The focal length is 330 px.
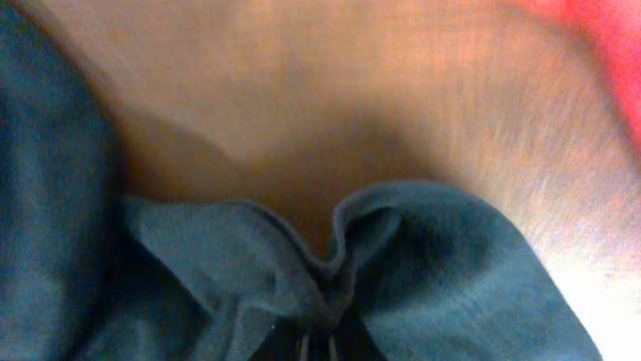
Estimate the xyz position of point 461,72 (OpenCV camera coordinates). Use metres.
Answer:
(0.055, -0.041, 0.124)

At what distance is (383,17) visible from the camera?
129mm

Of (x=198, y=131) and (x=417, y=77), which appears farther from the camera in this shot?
(x=198, y=131)

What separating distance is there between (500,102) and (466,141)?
0.061 feet

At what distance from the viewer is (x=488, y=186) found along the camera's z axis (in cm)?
12.3

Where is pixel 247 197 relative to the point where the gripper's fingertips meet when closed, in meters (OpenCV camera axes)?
(-0.031, -0.027, 0.050)

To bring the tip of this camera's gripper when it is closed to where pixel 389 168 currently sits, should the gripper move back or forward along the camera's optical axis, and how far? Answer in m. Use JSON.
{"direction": "forward", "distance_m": 0.036}

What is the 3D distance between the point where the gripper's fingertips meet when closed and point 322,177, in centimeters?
5.6

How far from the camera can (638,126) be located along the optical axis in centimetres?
10.9

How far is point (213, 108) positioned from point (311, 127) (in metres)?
0.047

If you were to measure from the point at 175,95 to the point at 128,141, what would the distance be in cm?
3.4

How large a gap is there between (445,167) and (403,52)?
1.91 inches

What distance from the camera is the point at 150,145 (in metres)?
0.155

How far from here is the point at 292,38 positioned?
0.453 feet

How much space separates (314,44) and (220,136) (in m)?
0.058

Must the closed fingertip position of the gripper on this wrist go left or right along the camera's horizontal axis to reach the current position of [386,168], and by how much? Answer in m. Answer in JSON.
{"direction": "right", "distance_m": 0.028}

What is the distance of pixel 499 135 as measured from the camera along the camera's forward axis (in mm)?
122

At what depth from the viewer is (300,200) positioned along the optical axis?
14.0 centimetres

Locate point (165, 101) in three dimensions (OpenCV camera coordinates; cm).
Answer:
(-7.2, -3.7, 15.3)

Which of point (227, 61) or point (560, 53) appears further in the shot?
point (227, 61)

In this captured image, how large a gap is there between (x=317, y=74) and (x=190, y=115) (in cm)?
6.2

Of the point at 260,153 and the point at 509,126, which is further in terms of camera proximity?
the point at 260,153

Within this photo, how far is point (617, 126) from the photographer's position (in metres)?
0.113

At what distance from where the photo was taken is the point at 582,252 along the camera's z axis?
11.7 cm

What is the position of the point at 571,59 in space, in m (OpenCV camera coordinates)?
(0.091, -0.043, 0.115)
